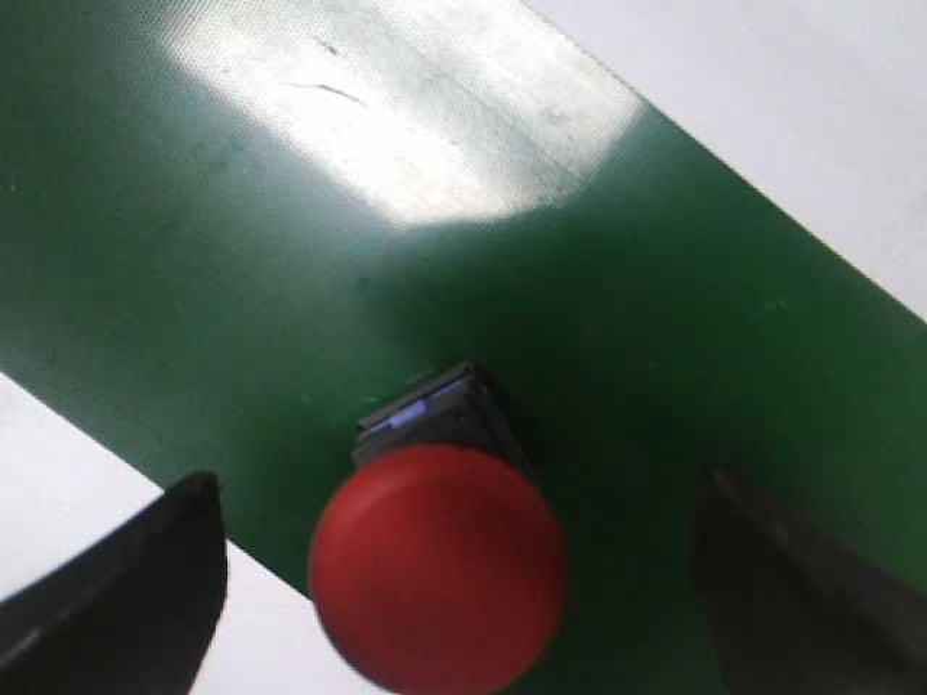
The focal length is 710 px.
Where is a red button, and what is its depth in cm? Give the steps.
Position in the image: (439, 572)
Opposite edges: (310, 569), (567, 569)
Span in the image = 567 - 310 = 257 px
Actual span ≈ 4.1 cm
Depth = focal length * actual span / span in the image = 710 * 4.1 / 257 = 11.3 cm
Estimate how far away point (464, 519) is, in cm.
11.1
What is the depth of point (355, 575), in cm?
11.0
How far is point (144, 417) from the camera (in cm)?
18.1
